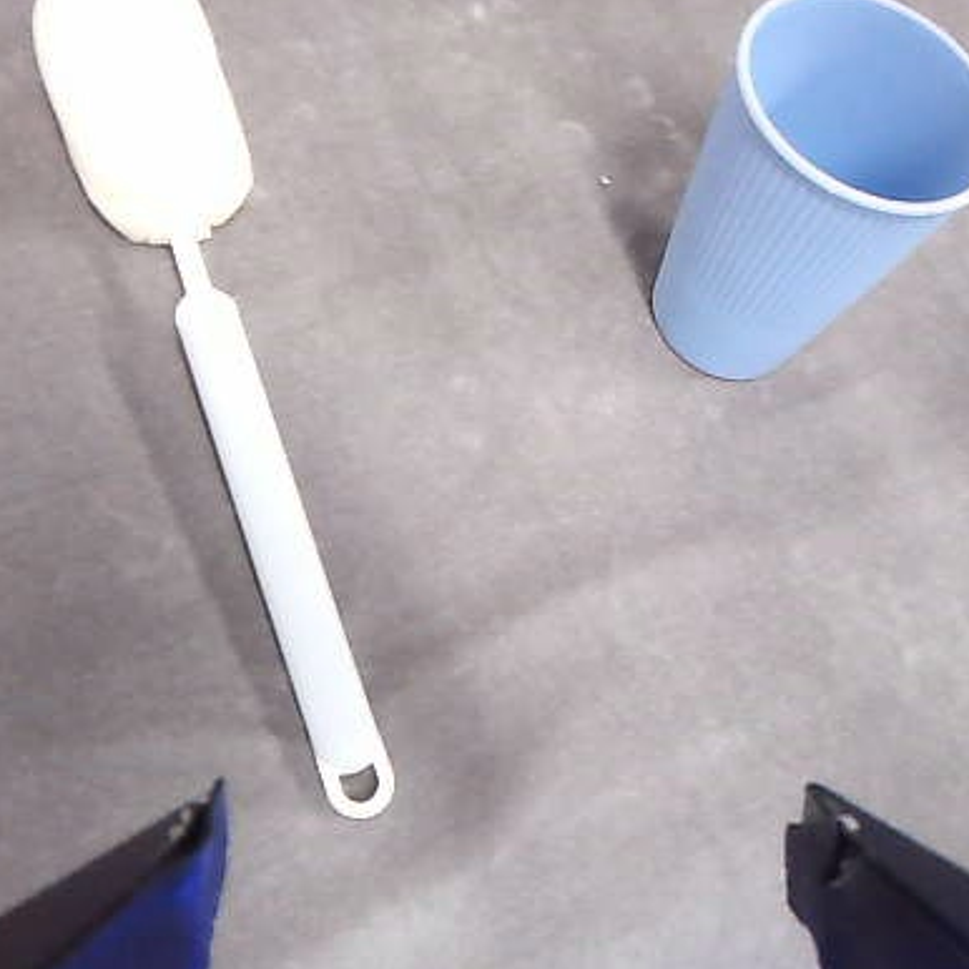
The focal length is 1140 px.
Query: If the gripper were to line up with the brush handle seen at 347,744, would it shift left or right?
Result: Left
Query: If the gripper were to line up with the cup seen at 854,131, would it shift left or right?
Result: Right
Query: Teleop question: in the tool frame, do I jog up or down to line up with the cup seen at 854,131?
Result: Up
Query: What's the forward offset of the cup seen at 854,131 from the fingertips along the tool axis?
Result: Around 0.276 meters
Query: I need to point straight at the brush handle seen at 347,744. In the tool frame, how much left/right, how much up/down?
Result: Left by 0.047 meters, down by 0.079 meters
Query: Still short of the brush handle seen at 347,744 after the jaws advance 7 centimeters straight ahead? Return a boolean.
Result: True
